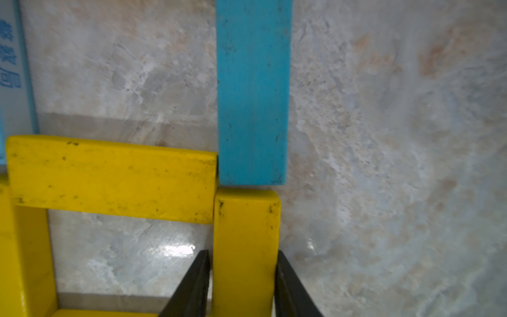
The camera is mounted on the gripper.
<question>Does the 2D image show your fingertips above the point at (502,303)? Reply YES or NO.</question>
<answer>YES.</answer>
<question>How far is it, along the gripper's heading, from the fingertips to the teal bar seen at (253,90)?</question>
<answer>1.3 centimetres.</answer>
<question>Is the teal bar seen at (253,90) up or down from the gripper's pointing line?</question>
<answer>Up.</answer>
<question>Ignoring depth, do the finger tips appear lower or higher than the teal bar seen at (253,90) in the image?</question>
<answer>Lower.</answer>
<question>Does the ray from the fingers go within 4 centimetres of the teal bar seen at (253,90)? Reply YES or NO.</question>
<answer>NO</answer>
